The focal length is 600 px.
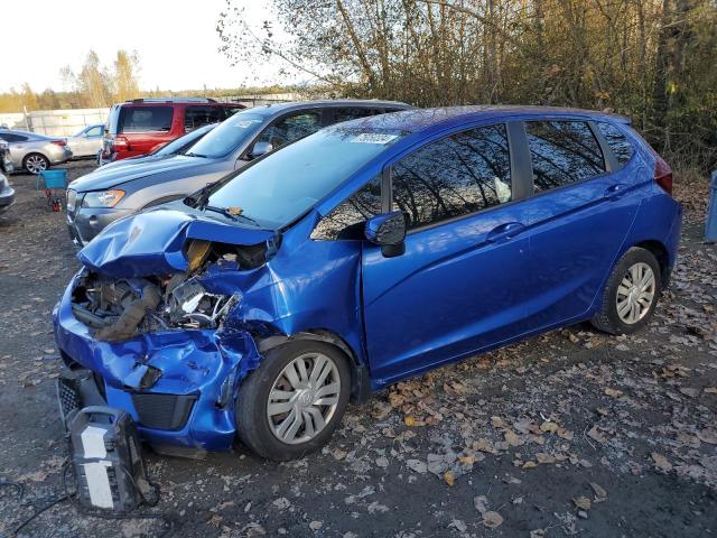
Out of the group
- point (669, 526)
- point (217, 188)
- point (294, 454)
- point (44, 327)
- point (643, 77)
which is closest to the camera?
point (669, 526)

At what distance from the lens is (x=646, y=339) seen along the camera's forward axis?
4.69 meters

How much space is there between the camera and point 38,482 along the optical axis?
3.15 meters

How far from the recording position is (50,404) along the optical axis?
400 centimetres

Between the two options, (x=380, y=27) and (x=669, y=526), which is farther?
(x=380, y=27)

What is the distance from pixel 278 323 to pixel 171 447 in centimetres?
83

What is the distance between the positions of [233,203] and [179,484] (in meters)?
1.76

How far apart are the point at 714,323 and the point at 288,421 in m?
3.76

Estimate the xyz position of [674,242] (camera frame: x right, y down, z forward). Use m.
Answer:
(2.51, -0.21, 4.78)

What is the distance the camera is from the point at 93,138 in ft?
75.0

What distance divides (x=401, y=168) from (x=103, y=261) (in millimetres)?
1782

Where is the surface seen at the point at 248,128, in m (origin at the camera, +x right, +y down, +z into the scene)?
(-1.31, -1.67, 7.13)

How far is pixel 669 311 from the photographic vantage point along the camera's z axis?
5.26 m

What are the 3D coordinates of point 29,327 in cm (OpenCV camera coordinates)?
(-297, 53, 543)

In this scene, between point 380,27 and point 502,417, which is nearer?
point 502,417

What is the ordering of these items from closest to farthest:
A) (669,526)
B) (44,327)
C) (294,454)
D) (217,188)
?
(669,526), (294,454), (217,188), (44,327)

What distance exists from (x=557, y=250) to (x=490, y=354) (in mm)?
970

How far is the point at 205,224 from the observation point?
3107 millimetres

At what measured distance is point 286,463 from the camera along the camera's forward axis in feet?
10.6

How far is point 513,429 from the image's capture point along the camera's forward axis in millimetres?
3506

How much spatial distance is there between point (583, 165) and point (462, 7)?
888 centimetres

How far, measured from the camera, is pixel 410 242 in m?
3.40
